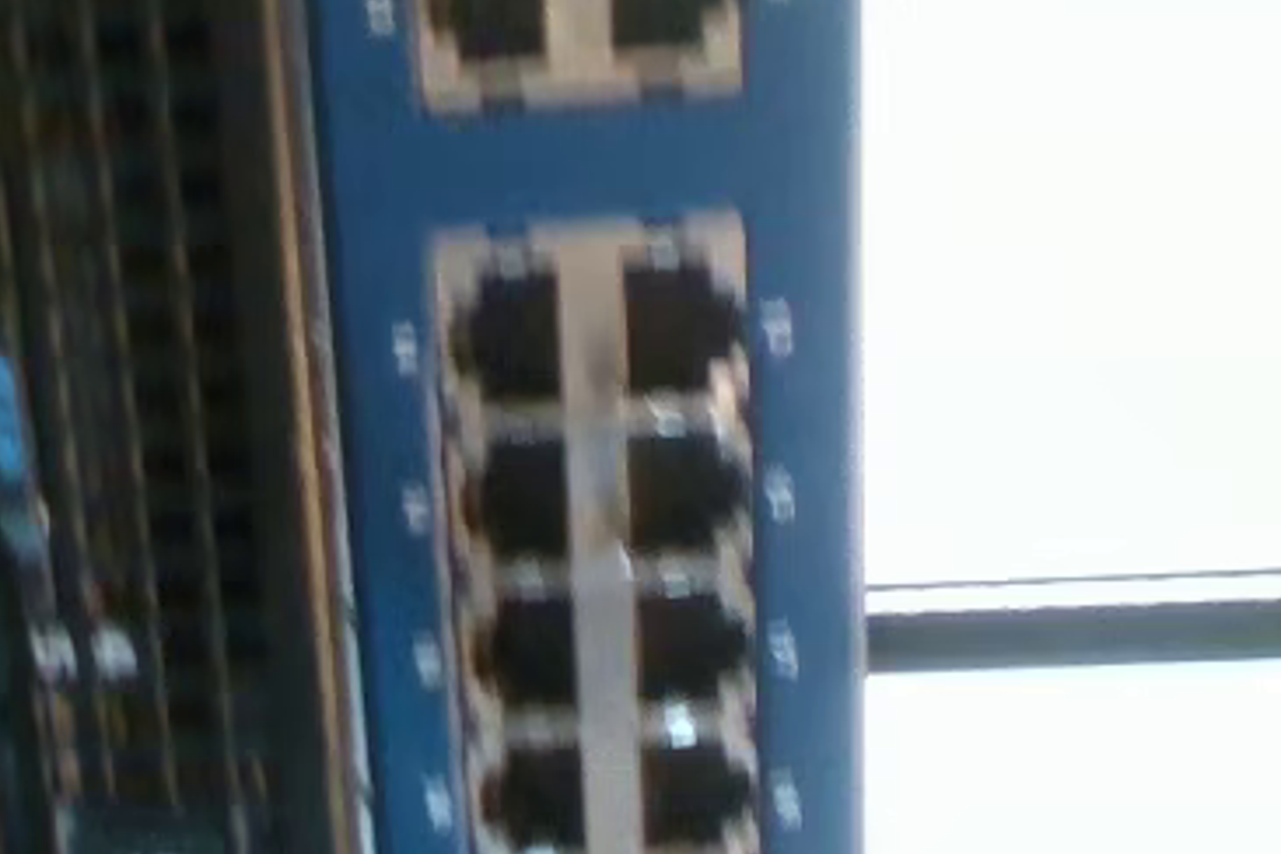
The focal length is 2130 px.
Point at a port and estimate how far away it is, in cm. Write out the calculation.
Location: (684, 320)
Edge pixels: (680, 264), (686, 390)
Span in pixels = sqrt((686 - 680)**2 + (390 - 264)**2) = 126 px
True span ~ 1.0 cm
Distance = focal length * true span / span in pixels = 2130 * 1.0 / 126 = 16.9 cm
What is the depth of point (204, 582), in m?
0.182
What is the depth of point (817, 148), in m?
0.171
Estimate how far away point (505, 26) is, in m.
0.171
